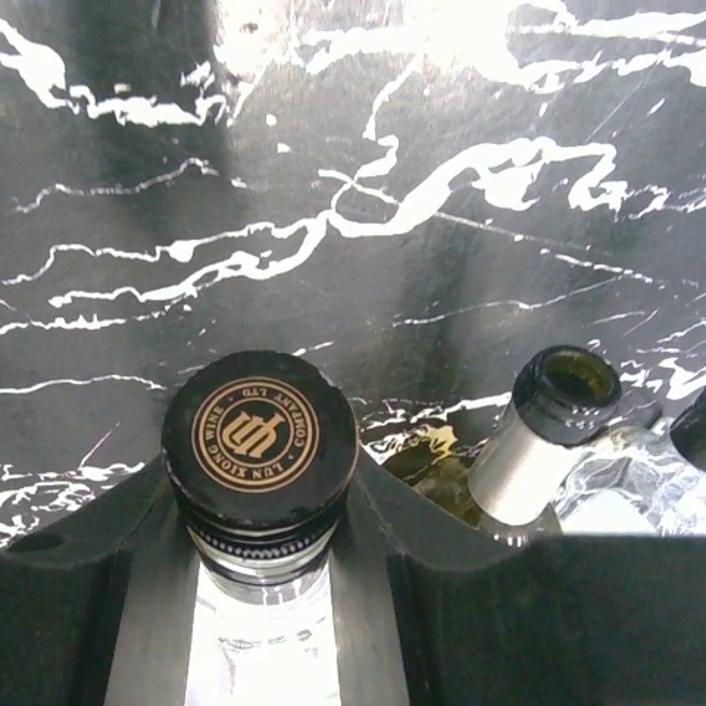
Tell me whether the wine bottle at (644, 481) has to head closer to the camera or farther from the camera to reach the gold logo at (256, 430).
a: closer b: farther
a
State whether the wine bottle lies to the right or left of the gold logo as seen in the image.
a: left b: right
b
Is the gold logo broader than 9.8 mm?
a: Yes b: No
a
